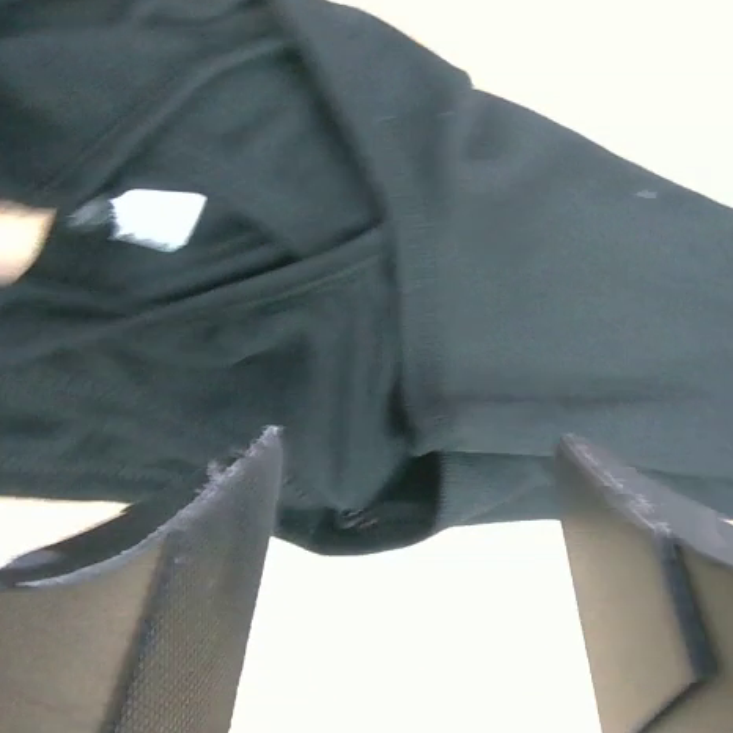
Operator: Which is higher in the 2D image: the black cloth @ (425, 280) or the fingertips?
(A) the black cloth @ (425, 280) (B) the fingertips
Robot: A
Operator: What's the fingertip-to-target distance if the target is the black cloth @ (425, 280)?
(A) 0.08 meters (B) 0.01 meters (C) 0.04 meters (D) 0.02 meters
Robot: A
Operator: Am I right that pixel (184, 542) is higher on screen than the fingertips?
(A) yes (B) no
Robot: B
